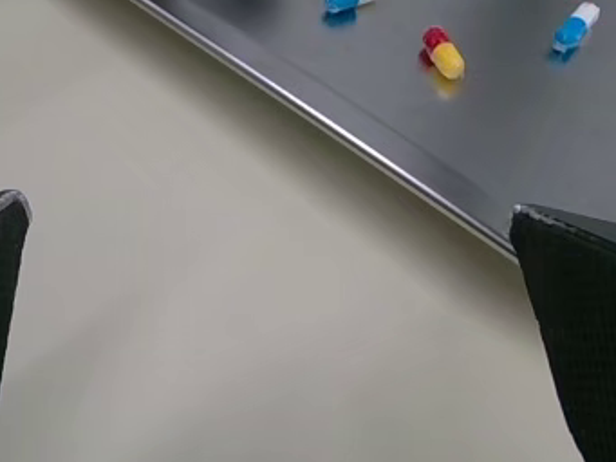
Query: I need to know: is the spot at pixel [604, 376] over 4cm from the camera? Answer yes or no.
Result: yes
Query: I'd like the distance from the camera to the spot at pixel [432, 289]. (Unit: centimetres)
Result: ~17.2cm
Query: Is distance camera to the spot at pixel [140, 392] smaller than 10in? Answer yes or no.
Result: yes
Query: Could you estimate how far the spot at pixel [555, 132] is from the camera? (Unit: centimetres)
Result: ~21.0cm
